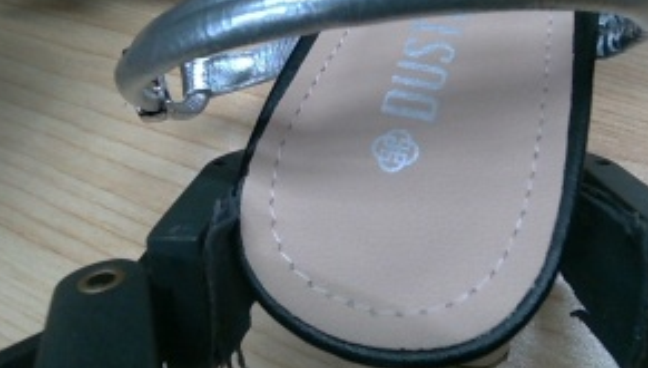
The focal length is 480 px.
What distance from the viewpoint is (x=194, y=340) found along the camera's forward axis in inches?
2.72

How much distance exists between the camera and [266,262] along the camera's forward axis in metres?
0.07

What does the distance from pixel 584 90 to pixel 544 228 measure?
22 mm

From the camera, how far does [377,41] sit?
8.7 cm

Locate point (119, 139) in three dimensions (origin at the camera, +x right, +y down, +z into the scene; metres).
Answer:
(-0.064, -0.014, 0.156)

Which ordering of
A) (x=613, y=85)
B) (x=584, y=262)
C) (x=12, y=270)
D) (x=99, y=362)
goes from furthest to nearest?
(x=12, y=270)
(x=613, y=85)
(x=584, y=262)
(x=99, y=362)

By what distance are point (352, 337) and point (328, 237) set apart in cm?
1.5

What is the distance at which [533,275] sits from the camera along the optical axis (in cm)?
6.5

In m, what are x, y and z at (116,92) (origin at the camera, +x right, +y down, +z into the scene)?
(-0.068, -0.031, 0.164)

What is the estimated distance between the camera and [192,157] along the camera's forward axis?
0.15m

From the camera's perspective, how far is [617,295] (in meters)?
0.07

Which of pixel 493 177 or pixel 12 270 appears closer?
pixel 493 177

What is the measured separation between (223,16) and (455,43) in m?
0.04

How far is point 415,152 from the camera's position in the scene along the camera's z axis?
0.08 m

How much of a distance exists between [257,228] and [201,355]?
0.02 metres

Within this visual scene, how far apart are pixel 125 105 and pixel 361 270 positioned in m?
0.12

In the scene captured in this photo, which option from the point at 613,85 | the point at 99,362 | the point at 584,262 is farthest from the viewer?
the point at 613,85

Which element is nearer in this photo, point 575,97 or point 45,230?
point 575,97

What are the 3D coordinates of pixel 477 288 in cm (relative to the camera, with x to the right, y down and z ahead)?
(2.1, 1.4, 6.6)

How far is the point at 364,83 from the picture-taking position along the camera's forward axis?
0.09 metres

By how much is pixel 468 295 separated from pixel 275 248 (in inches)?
1.08

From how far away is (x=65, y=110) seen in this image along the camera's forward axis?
16.6 centimetres

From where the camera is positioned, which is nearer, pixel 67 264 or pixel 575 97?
pixel 575 97
